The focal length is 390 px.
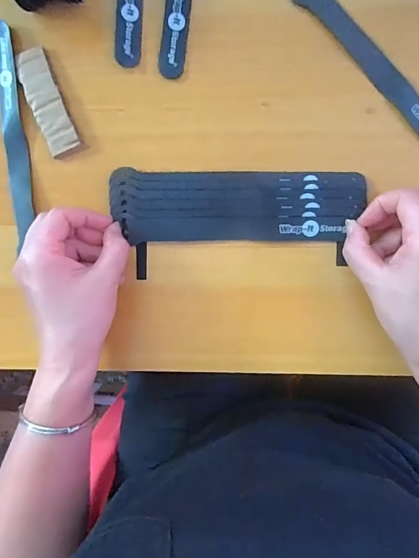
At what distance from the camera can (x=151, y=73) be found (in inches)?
12.14

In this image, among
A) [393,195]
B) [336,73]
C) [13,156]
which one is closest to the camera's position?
[393,195]

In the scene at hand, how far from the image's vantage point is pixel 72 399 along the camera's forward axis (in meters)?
0.28

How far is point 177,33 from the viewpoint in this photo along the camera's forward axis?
0.30 m

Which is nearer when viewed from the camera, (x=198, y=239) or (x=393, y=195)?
(x=393, y=195)

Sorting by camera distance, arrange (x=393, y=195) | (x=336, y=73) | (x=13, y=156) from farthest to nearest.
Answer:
(x=13, y=156) > (x=336, y=73) > (x=393, y=195)

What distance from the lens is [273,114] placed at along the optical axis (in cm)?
29.3

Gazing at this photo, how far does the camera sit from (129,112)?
12.20 inches

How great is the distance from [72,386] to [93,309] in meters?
0.05

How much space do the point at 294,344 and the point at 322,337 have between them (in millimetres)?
22

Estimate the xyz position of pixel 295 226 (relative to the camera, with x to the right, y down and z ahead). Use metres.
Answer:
(0.067, -0.041, 0.301)

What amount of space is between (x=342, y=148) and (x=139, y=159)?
0.16 meters

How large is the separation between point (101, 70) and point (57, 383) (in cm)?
24.3

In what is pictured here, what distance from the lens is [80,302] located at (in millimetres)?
274

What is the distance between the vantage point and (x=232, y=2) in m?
0.30

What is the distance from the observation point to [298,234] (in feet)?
0.99

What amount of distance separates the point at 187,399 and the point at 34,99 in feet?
0.98

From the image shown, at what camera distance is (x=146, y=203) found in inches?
12.35

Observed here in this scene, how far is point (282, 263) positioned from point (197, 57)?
17.8 centimetres

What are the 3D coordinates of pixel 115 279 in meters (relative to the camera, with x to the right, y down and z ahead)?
(-0.069, 0.000, 0.295)

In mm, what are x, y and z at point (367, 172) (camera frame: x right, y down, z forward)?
(123, -83, 294)

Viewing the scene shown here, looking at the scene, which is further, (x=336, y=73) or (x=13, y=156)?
(x=13, y=156)
